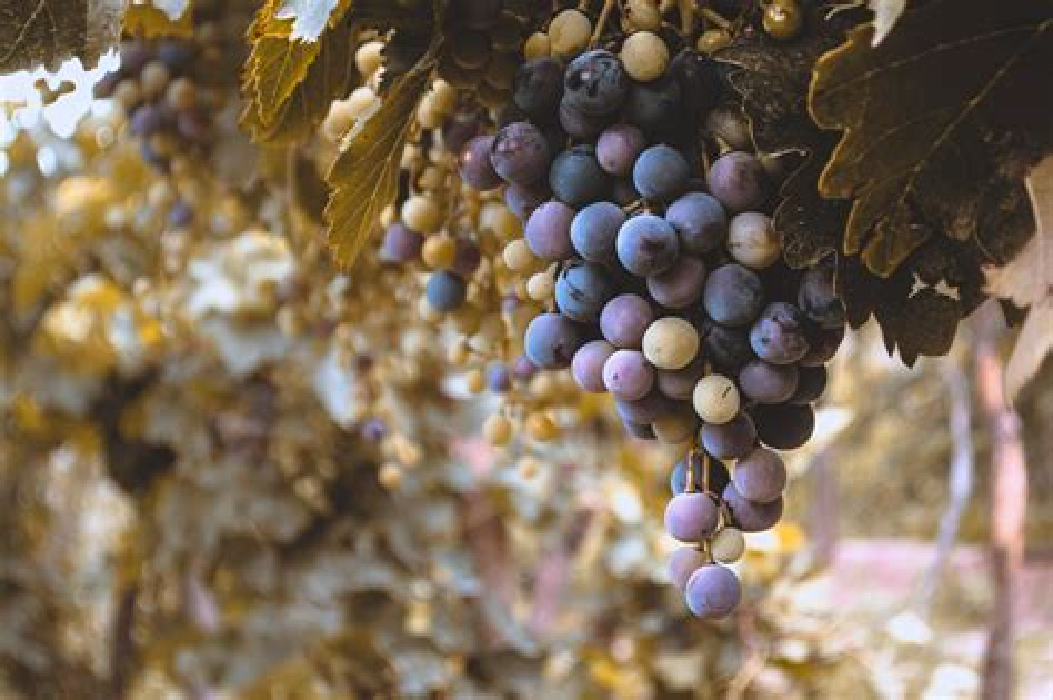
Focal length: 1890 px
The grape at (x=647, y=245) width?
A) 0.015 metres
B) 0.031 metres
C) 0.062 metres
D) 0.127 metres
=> A
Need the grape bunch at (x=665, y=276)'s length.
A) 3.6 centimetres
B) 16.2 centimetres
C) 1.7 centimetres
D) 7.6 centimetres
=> B
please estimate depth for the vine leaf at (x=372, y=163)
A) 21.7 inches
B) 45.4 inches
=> A
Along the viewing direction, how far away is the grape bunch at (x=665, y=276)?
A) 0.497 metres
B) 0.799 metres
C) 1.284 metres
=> A
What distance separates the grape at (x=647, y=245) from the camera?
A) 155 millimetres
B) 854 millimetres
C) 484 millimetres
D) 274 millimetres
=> C
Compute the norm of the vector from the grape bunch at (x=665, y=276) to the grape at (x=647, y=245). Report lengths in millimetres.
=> 16 millimetres.
